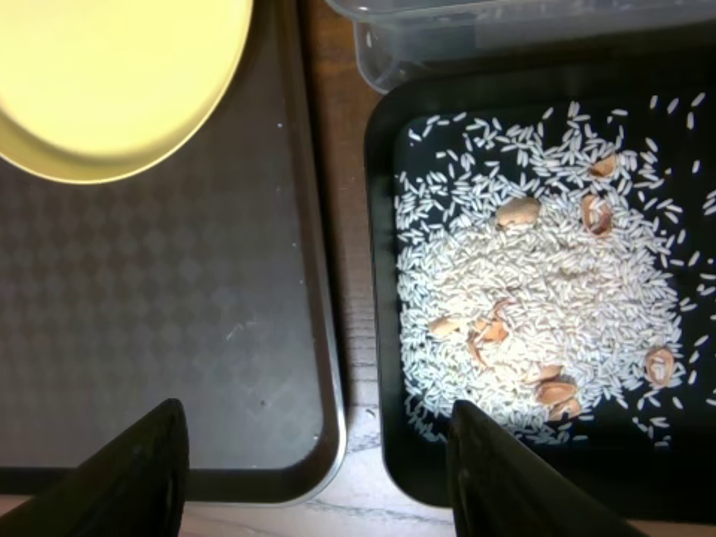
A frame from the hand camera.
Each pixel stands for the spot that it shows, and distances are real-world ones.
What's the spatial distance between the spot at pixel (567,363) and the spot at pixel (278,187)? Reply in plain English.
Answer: Straight-line distance, the spot at pixel (567,363) to the spot at pixel (278,187): 164 millimeters.
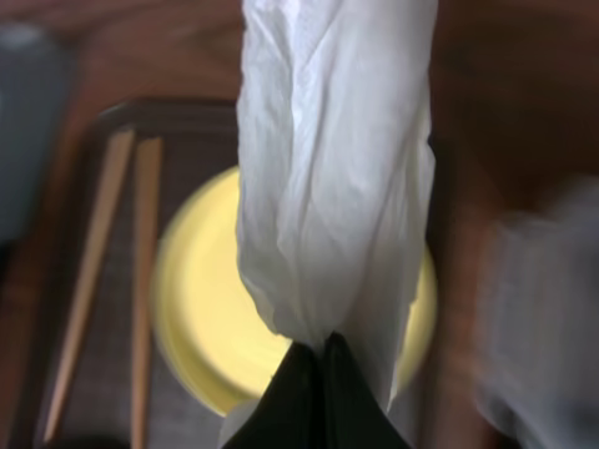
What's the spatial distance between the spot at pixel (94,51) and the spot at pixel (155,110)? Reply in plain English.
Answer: Straight-line distance, the spot at pixel (94,51) to the spot at pixel (155,110): 92 millimeters.
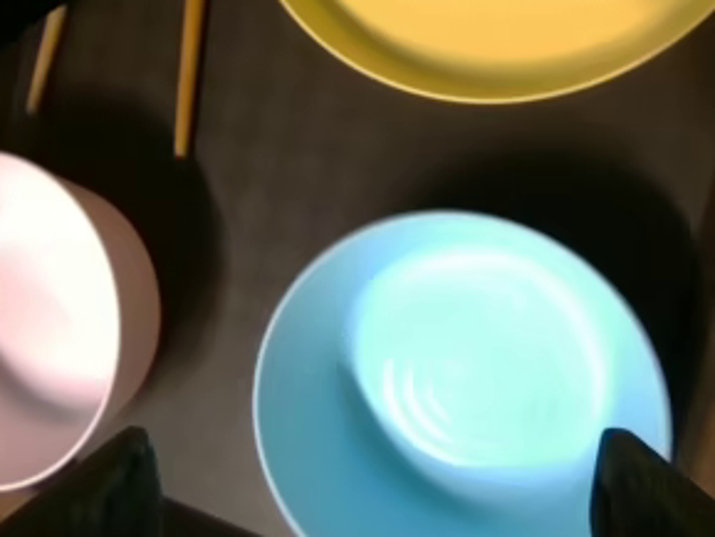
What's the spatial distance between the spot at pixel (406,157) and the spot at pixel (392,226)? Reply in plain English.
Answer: Straight-line distance, the spot at pixel (406,157) to the spot at pixel (392,226): 45 millimeters.
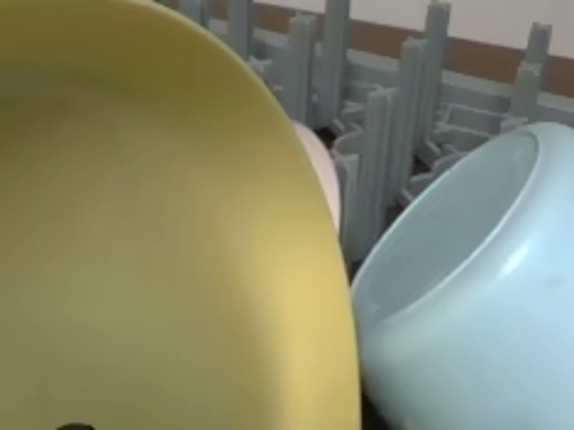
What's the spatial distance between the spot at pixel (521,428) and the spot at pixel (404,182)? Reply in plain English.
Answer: Straight-line distance, the spot at pixel (521,428) to the spot at pixel (404,182): 217 millimeters.
